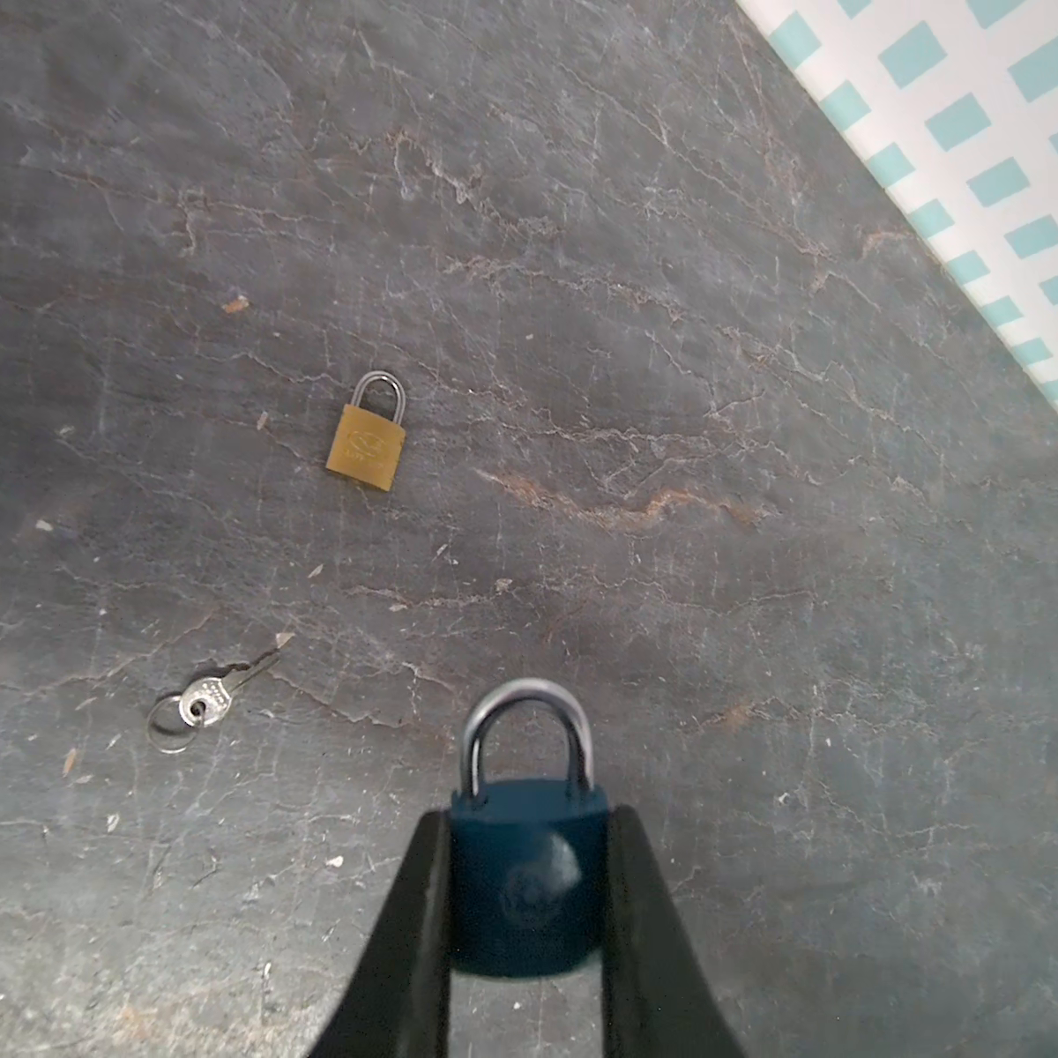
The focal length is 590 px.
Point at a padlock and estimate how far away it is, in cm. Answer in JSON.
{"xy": [528, 828], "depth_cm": 8.0}
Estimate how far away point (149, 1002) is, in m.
0.18
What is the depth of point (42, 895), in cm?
17.1
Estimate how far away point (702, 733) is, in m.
0.30
